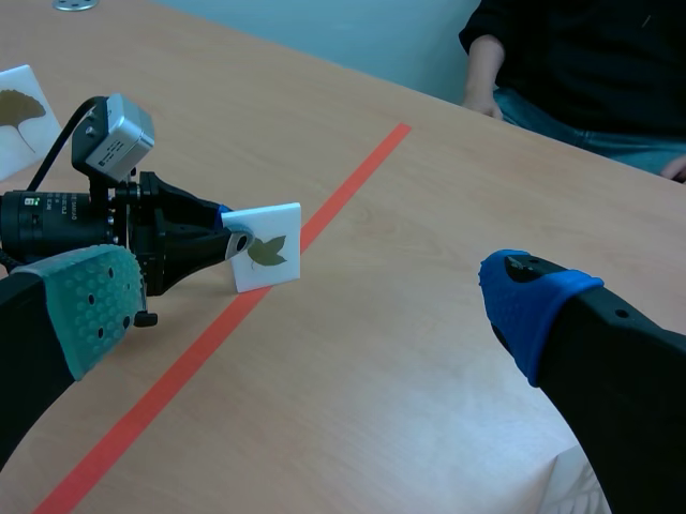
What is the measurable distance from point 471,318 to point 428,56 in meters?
0.887

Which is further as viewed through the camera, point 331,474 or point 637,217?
point 637,217

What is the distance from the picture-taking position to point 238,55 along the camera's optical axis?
67.6 centimetres

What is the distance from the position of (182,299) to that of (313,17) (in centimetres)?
91.1

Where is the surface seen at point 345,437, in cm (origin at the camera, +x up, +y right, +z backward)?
(-13.8, -0.3, -31.6)

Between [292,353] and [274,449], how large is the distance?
0.254 feet

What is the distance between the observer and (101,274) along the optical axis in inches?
3.78

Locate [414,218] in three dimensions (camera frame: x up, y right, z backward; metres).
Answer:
(0.040, 0.072, -0.469)

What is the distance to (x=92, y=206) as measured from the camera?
278mm

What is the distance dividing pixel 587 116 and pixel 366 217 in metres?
0.568

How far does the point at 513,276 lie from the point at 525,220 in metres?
0.414

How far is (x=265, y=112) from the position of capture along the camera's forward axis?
57.8 centimetres

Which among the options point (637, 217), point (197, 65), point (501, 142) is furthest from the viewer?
point (197, 65)

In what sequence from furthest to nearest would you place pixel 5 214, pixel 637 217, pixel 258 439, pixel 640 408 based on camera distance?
pixel 637 217 > pixel 258 439 > pixel 5 214 > pixel 640 408

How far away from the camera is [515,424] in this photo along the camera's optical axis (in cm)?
33.2

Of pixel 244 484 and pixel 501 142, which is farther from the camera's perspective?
pixel 501 142

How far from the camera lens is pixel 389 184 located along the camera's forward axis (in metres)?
0.502

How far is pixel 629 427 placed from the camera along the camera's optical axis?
72 millimetres

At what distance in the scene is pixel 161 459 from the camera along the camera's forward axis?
297mm

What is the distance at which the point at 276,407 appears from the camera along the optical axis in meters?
0.327

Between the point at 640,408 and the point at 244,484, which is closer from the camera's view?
the point at 640,408

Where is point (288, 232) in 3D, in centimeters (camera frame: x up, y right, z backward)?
(1.9, -5.2, -36.1)

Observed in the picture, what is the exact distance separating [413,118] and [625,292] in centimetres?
34.7
